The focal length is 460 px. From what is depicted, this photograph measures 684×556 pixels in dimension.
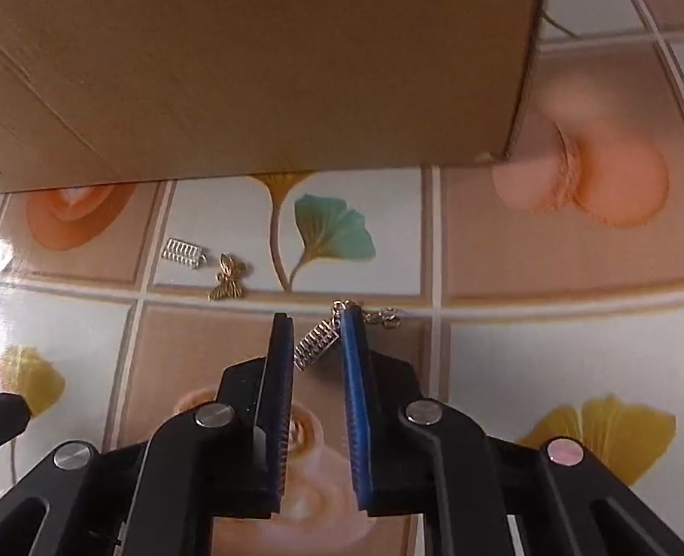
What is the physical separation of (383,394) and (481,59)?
0.078 meters

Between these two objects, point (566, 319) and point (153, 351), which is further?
point (153, 351)

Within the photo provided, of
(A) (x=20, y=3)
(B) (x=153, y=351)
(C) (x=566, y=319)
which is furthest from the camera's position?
(B) (x=153, y=351)

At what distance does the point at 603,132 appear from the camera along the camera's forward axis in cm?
13.2

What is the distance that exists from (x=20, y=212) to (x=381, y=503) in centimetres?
19.4

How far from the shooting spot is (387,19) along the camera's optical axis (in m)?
0.087

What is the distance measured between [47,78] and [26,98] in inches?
0.62

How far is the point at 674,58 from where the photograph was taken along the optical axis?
0.128 meters

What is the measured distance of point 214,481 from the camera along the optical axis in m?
0.071

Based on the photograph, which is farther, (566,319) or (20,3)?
(566,319)

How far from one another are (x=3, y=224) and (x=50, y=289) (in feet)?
0.179

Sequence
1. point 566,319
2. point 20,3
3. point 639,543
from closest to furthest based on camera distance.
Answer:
point 639,543 < point 20,3 < point 566,319

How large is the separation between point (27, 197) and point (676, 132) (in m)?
0.266

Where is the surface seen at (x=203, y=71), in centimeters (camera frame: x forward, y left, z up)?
(10.3, 3.4, 5.1)

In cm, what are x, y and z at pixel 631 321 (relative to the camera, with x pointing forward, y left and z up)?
(11.4, -8.3, -1.5)

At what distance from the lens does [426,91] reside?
0.110 m

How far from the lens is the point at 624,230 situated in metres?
0.122

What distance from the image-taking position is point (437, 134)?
0.418ft

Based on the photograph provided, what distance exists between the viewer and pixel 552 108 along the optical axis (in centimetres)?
14.0

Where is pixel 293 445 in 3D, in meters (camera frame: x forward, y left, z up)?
(0.125, 0.013, -0.048)

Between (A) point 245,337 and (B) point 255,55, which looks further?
(A) point 245,337

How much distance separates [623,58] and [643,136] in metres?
0.036

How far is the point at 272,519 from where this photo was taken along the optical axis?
4.64 inches
